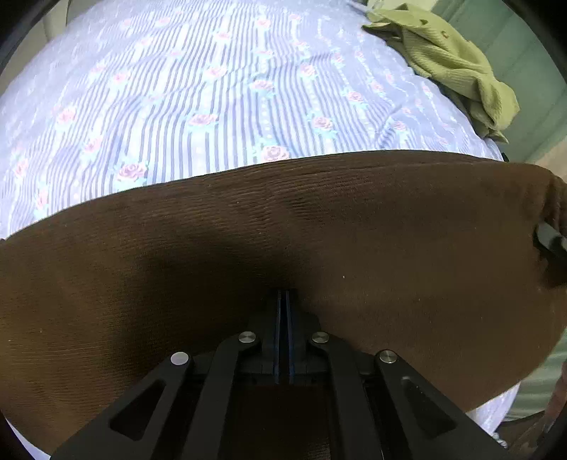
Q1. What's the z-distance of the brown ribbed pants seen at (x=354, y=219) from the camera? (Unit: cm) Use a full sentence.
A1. Relative to the camera, the brown ribbed pants seen at (x=354, y=219) sit at a depth of 12.6 cm.

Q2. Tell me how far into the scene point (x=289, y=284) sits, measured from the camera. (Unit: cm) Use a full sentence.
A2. The distance between the lens and point (x=289, y=284) is 11.9 cm.

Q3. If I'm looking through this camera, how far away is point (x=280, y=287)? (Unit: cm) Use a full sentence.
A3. The distance from the camera to point (x=280, y=287) is 11.7 cm.

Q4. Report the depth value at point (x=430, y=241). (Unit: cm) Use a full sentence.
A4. The depth at point (x=430, y=241) is 13.1 cm.

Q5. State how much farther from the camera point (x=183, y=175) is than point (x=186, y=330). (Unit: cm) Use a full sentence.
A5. The range offset of point (x=183, y=175) beyond point (x=186, y=330) is 2.3 cm.

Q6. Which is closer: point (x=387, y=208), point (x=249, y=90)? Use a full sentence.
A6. Depth-wise, of point (x=387, y=208) and point (x=249, y=90), the nearer is point (x=387, y=208).

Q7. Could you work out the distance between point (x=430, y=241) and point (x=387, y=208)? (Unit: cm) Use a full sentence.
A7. Point (x=430, y=241) and point (x=387, y=208) sit about 4.3 cm from each other.

